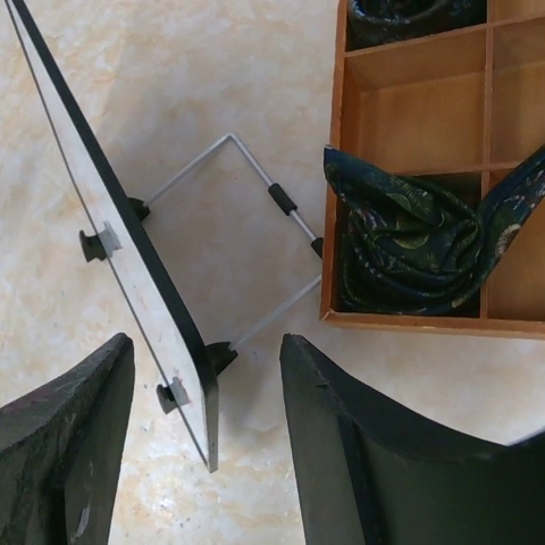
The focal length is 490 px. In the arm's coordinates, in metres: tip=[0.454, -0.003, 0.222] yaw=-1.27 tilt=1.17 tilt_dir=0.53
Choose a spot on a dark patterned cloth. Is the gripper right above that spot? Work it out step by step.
Dark patterned cloth: at (425, 246)
Going straight down, the gripper lands at: (362, 372)
Offset right in the image ≈ 0.053 m
Offset up in the image ≈ 0.058 m
Image right, in the arm's axes = (cos(yaw), sin(yaw)) = (cos(-1.27), sin(-1.27)) = (0.296, -0.955)
Image up, in the arm's axes = (-sin(yaw), cos(yaw)) = (0.955, 0.296)
Move = offset right × image right + offset up × image up = 0.053 × (0.296, -0.955) + 0.058 × (0.955, 0.296) = (0.071, -0.033) m
Goal = tip + move = (0.454, -0.003) + (0.071, -0.033) = (0.525, -0.036) m
Length of the move = √(0.071² + (-0.033)²) = 0.078 m
Lined up (within 0.02 m)? 0.078 ≥ 0.02, so no
